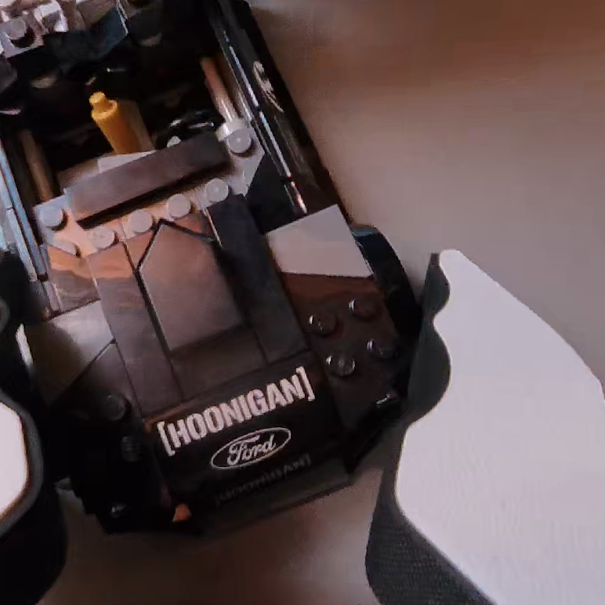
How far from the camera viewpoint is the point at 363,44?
0.16 metres

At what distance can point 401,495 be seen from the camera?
0.07m

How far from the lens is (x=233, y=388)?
0.363ft

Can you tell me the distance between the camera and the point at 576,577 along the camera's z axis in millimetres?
69

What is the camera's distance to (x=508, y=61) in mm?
161

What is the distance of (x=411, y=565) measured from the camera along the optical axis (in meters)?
0.07
